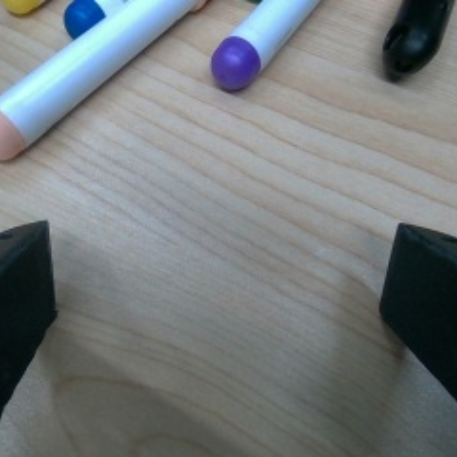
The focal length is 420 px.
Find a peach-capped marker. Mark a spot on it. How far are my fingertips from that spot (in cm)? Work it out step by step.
Where the fingertips would meet: at (209, 252), depth ~ 11.2 cm
Peach-capped marker: at (35, 103), depth ~ 11.6 cm
Ahead = object depth - fingertip depth = 11.6 - 11.2 = 0.4 cm
Right of the fingertips ~ -4.9 cm
Down from the fingertips ~ -4.1 cm
Straight-line distance = sqrt(ahead**2 + right**2 + down**2) = sqrt(0.4**2 + (-4.9)**2 + (-4.1)**2) = 6.4 cm
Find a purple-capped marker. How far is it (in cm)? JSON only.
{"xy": [246, 52], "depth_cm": 12.4}
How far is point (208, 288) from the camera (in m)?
0.104
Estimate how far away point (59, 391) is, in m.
0.094
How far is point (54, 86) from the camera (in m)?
0.119
